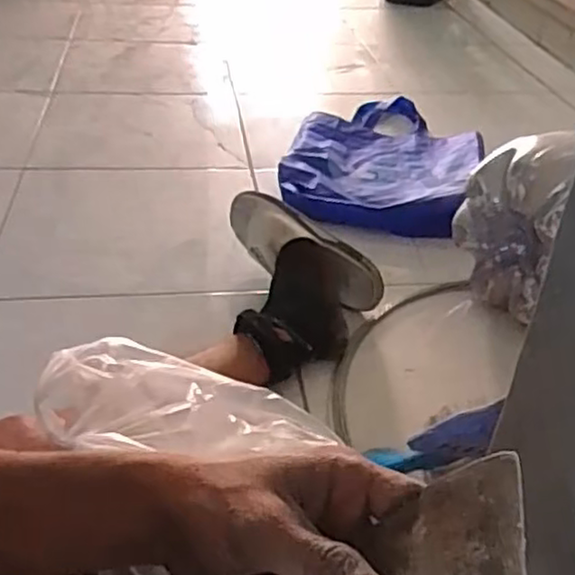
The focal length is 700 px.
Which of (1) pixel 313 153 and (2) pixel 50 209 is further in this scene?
(1) pixel 313 153

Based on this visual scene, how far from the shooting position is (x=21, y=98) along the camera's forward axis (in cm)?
162.2

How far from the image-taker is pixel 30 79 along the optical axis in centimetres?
166.7

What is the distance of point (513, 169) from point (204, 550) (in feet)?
2.28

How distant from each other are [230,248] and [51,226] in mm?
284

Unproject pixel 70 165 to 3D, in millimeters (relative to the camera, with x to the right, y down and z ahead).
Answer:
(-402, -227, 1323)

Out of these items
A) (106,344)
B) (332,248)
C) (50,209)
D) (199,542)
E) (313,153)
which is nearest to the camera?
(199,542)

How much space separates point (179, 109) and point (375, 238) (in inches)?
26.90

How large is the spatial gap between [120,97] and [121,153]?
326 mm

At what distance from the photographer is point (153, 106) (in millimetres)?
1629

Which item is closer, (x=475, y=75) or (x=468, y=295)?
(x=468, y=295)

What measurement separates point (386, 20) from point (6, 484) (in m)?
2.50

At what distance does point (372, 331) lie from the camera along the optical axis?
94.4 centimetres

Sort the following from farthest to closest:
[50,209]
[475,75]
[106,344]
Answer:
[475,75] > [50,209] > [106,344]

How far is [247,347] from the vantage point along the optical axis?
816 millimetres

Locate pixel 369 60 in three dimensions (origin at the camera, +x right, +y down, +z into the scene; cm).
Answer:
(24.8, -68.5, 211.6)

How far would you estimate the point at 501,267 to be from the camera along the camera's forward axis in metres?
0.93

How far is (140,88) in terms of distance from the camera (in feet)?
5.52

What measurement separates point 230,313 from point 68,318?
0.21 meters

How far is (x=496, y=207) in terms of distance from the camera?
89.1cm

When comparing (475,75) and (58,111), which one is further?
(475,75)

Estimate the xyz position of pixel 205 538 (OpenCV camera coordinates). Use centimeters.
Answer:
(-3.2, 9.9, 27.7)

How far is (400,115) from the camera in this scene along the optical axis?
1601mm
